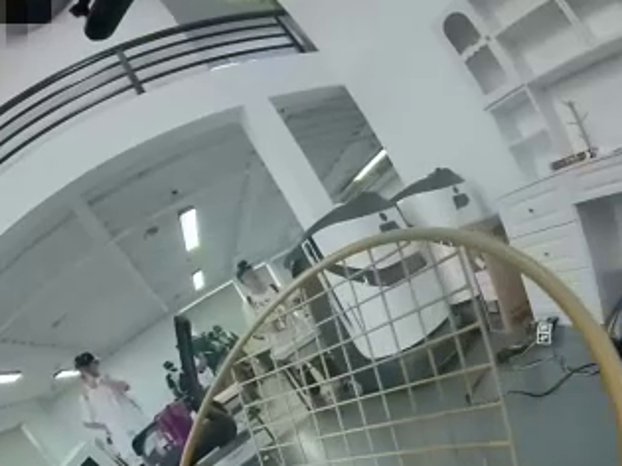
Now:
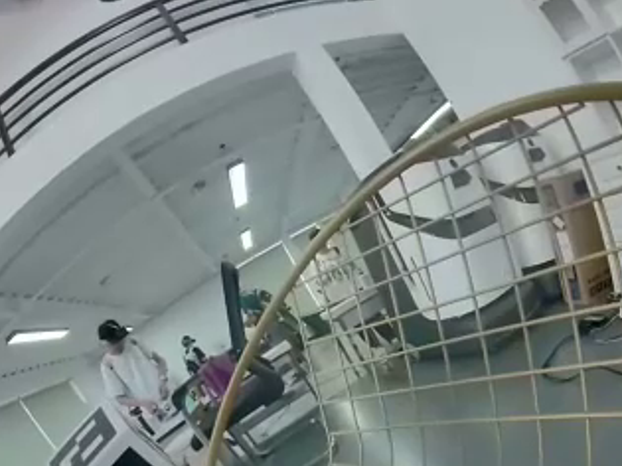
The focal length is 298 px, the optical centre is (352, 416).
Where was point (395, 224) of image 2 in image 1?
[331, 273]
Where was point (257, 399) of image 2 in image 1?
[212, 441]
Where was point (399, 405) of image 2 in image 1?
[346, 438]
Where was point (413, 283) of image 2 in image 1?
[351, 326]
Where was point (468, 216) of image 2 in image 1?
[399, 263]
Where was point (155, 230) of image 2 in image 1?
[107, 272]
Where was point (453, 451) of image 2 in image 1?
out of view
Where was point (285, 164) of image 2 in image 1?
[234, 208]
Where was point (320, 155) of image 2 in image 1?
[268, 198]
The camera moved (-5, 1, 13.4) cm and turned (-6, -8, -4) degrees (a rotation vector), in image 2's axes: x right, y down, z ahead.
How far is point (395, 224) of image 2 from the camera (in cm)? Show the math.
Match in image 1: (331, 273)
Lens distortion: too large to triangulate
Depth by eye ≈ 132.0 cm
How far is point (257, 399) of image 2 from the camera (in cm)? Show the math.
Match in image 1: (212, 441)
Lens distortion: too large to triangulate
Depth by eye ≈ 125.4 cm
